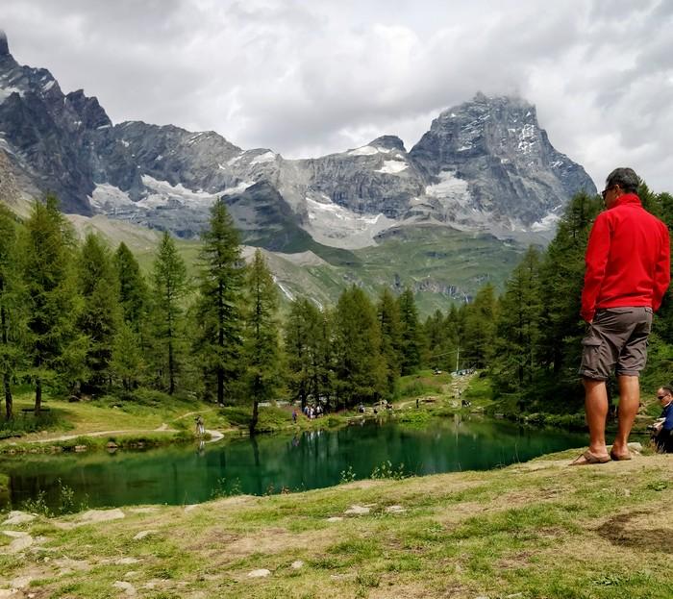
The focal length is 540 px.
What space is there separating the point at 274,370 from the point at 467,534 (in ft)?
138

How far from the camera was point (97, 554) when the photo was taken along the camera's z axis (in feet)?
29.3

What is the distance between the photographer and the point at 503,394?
56875 mm

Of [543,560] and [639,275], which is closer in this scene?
[543,560]

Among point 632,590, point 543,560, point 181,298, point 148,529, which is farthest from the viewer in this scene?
point 181,298

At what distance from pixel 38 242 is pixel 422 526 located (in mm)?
42683

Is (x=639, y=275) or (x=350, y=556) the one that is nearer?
(x=350, y=556)

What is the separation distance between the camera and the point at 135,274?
2472 inches

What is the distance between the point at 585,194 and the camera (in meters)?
50.1

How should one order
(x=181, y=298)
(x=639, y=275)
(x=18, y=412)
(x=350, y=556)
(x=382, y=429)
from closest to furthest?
(x=350, y=556) < (x=639, y=275) < (x=18, y=412) < (x=382, y=429) < (x=181, y=298)

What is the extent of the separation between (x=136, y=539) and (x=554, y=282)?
4680 cm

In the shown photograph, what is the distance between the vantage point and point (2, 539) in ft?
34.9

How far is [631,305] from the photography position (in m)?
8.29

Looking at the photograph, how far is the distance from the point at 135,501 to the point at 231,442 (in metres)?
19.5

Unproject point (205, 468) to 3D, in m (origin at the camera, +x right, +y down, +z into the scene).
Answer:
(-7.68, 9.90, 31.78)

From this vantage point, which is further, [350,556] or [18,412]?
[18,412]

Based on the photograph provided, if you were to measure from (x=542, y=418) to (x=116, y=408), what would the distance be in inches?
1441

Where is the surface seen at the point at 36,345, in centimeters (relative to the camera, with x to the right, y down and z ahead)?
(-2252, 346, 4069)

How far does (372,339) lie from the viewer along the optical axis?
230 feet

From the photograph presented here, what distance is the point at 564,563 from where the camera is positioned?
567 cm

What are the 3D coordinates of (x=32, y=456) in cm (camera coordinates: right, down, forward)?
(-1872, 964, 3341)

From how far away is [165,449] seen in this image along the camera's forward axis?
3856cm

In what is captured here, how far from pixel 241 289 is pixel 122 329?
12193 millimetres
